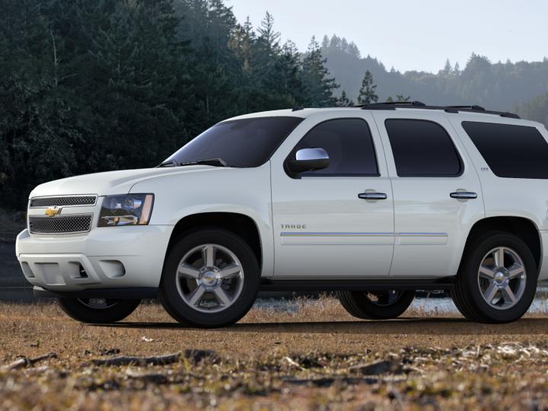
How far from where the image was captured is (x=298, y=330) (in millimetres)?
10257

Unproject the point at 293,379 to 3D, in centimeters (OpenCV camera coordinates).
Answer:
(11, 95, 601)

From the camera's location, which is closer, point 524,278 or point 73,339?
point 73,339

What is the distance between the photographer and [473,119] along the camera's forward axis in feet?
38.5

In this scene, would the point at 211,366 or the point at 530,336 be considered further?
the point at 530,336

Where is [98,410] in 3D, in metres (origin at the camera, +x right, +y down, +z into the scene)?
(-0.73, 0.85, 4.56)

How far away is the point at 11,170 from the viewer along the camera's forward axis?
57452mm

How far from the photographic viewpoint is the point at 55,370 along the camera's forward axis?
254 inches

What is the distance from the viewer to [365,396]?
528 cm

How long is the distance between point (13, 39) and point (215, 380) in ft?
223

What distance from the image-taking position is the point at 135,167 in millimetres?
65047

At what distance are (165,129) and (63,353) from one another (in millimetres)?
57989

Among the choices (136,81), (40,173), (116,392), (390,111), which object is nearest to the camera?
(116,392)

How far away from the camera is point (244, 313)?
1013 cm

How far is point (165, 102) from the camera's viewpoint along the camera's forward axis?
7085 centimetres

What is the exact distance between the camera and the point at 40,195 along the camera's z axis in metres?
10.5

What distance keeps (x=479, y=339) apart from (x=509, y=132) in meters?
3.47

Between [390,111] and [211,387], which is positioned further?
[390,111]

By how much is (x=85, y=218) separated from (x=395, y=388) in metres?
5.14

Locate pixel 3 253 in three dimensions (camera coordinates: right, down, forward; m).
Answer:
(-10.10, 1.78, 40.96)

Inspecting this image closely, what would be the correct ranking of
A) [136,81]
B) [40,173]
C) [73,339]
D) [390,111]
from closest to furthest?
1. [73,339]
2. [390,111]
3. [40,173]
4. [136,81]

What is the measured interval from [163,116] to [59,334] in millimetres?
57809

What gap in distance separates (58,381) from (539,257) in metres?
7.24
